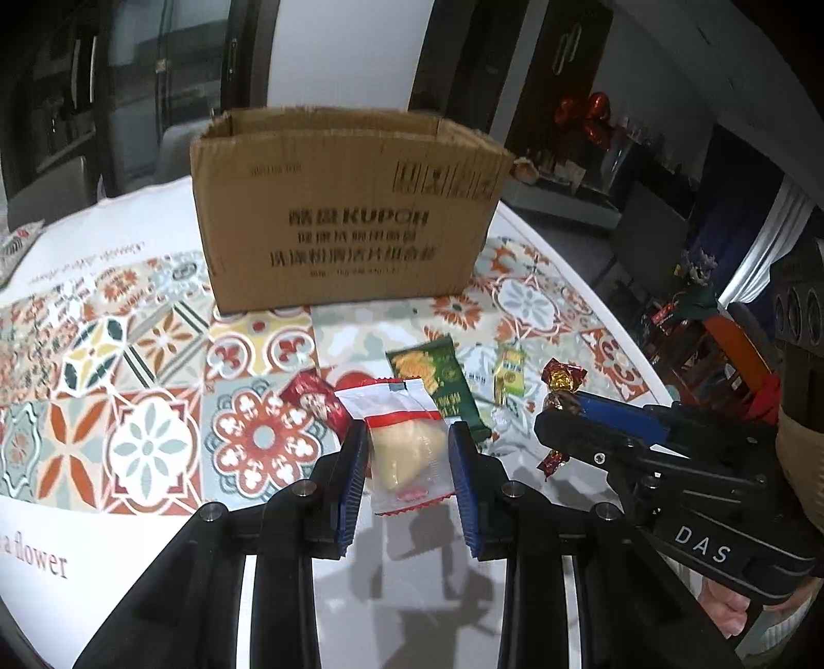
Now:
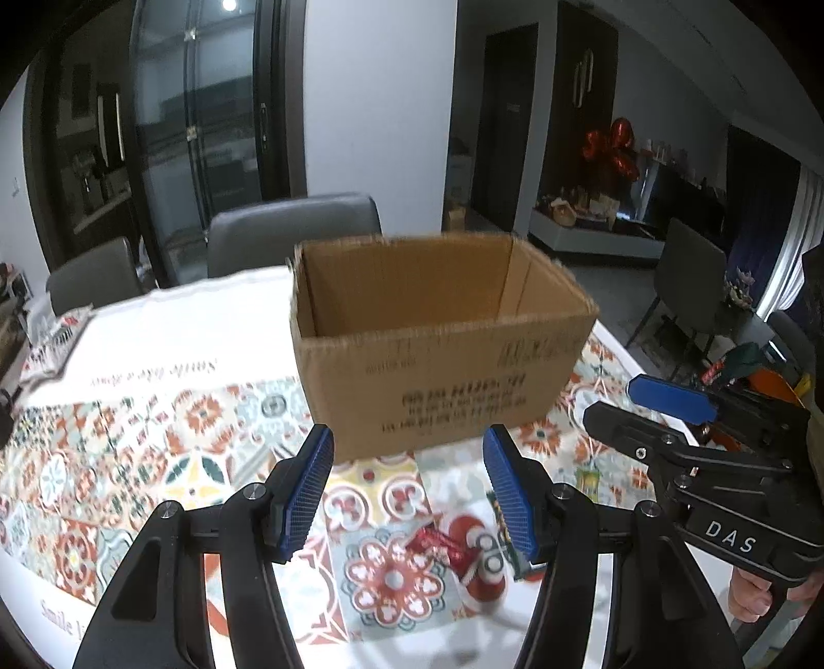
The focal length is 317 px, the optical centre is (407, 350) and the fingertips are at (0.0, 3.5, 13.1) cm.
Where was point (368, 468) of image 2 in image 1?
[260, 319]
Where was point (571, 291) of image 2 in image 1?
[483, 145]
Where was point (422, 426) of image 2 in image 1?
[314, 262]
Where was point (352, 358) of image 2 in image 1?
[238, 157]
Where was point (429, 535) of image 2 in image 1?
[306, 380]
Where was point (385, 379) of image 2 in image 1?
[270, 185]
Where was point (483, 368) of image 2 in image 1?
[377, 190]
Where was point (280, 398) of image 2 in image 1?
[192, 264]
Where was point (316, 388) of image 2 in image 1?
[206, 202]
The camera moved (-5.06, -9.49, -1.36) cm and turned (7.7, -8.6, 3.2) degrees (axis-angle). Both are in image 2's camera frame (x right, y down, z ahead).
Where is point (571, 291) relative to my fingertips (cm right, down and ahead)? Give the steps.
In image 1: (483, 145)
Lens distortion: too large to triangulate
Depth by eye ≈ 25.3 cm
Right of the camera ≈ 14.6 cm
Down from the camera ≈ -5.3 cm
From the fingertips = (right, down, depth) − fingertips = (14.6, -5.3, 25.3) − (0.0, 3.5, 13.1) = (14.6, -8.8, 12.2) cm
If I closed now, would that point be between the fingertips? no
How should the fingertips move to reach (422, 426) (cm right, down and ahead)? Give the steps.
In image 1: (314, 262)
Lens distortion: small
With the camera's turn undone = (314, 262) rotated by (-7.7, 8.6, -3.2) degrees = (362, 312)
Shift in y = 312 − 426 = -114 px
Pixels from centre = 312 − 350 = -38 px
Depth = (focal length × move down − pixels from centre × move ahead) / shift = (317 × (-9.49) − (-38) × (-1.36)) / (-114) = (-3008.33 − 51.68) / (-114) = -3060.01 / (-114) = 26.8 cm
Right of the camera ≈ 1.2 cm
Down from the camera ≈ 6.6 cm
From the fingertips = (right, down, depth) − fingertips = (1.2, 6.6, 26.8) − (0.0, 3.5, 13.1) = (1.2, 3.1, 13.7) cm
If I closed now, would that point be between the fingertips? no
